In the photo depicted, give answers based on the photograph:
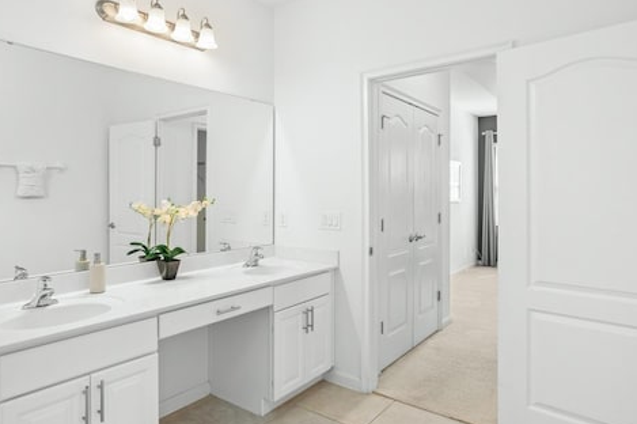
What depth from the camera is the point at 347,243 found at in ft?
9.29

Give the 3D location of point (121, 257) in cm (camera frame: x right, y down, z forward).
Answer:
(-101, 23, 217)

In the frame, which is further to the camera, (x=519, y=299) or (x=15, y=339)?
(x=519, y=299)

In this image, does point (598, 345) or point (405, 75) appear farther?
point (405, 75)

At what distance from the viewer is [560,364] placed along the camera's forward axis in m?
2.10

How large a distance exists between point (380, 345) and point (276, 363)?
3.10 feet

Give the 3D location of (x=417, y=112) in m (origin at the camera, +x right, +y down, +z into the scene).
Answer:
(0.77, -0.80, 3.57)

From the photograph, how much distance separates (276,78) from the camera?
10.2ft

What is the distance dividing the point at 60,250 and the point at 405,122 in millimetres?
2481

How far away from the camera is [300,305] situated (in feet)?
8.42

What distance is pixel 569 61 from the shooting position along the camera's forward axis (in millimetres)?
2005

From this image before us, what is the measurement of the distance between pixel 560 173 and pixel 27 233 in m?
2.35

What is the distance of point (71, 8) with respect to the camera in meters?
1.92

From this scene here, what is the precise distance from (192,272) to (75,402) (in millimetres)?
1102

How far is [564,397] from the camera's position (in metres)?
2.09

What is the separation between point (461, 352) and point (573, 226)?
5.94 feet

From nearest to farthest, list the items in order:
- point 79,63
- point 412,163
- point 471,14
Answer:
point 79,63 → point 471,14 → point 412,163

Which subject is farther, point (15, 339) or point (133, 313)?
point (133, 313)

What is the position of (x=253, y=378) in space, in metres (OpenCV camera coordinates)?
(-0.37, 0.93, 2.46)

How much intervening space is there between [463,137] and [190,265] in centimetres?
572

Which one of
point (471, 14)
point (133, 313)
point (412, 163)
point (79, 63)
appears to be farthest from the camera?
point (412, 163)

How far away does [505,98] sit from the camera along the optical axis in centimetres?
219

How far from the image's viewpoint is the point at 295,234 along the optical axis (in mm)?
3051
